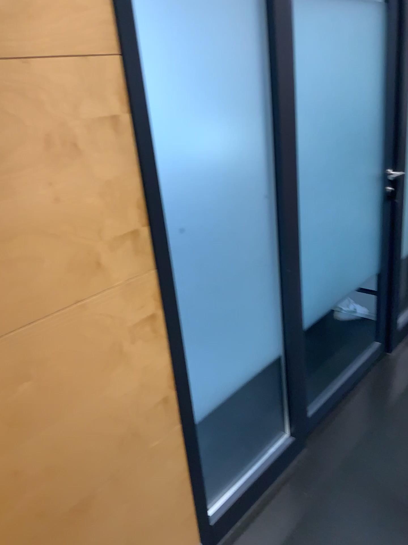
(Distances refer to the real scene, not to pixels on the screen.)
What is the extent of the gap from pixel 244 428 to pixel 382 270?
1048mm

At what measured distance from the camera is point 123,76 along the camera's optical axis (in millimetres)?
1006

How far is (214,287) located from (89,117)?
2.07 feet

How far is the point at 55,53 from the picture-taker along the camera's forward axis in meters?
0.88

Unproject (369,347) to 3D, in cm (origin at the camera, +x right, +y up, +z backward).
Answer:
(93, -45, -253)

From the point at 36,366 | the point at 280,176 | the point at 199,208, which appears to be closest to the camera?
the point at 36,366

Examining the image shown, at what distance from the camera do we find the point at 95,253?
1.02 meters

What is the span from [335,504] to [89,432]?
43.1 inches

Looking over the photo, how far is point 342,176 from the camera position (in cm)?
189

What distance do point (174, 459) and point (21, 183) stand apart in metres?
0.92

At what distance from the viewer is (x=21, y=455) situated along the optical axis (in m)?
0.97

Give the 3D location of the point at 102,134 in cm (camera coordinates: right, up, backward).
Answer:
(-22, 29, -98)

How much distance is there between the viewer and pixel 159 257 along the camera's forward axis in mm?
1150

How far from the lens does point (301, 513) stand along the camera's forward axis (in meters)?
1.67

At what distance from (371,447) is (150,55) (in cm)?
176

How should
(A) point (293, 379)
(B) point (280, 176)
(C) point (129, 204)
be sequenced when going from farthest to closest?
(A) point (293, 379) > (B) point (280, 176) > (C) point (129, 204)

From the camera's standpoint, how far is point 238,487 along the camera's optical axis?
66.9 inches

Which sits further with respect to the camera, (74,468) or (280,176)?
(280,176)

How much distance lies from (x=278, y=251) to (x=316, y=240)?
30cm

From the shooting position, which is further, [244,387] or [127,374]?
[244,387]

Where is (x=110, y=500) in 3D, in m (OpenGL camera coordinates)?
(-0.24, -0.61, -1.18)

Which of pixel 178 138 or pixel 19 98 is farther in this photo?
pixel 178 138

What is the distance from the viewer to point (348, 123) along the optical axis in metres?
1.85
